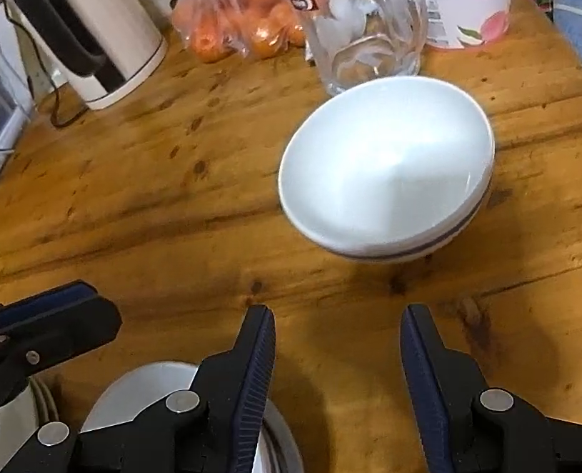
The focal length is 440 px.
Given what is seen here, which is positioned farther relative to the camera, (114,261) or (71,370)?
(114,261)

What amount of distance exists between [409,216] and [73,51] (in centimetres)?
40.0

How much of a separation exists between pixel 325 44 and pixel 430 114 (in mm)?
110

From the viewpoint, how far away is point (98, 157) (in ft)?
1.51

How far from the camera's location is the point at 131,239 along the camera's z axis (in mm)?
355

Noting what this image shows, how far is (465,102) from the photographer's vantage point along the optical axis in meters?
0.20

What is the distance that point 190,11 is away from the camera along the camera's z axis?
43.0cm

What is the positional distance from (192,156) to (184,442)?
33.1 cm

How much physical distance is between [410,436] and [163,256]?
0.22 meters

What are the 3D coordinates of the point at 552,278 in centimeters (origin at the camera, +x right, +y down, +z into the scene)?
(13.4, 2.4, 19.7)

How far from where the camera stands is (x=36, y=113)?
67.0cm

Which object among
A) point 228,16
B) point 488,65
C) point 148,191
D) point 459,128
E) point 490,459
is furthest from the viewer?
point 228,16

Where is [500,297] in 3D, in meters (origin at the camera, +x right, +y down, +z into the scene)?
(0.106, 0.033, 0.205)

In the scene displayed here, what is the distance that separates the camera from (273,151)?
0.34 meters

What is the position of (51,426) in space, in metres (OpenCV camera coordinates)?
(-0.048, 0.038, 0.072)

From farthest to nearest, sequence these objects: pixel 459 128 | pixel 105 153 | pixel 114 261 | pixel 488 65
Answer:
pixel 105 153 > pixel 114 261 > pixel 488 65 > pixel 459 128

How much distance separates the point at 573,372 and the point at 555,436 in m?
0.13

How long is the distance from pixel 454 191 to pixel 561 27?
459 mm

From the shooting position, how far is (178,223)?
340mm

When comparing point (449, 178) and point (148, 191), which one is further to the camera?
point (148, 191)

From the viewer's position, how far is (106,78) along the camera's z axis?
19.60 inches

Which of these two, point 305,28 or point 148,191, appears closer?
point 305,28

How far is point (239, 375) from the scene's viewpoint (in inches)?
3.66
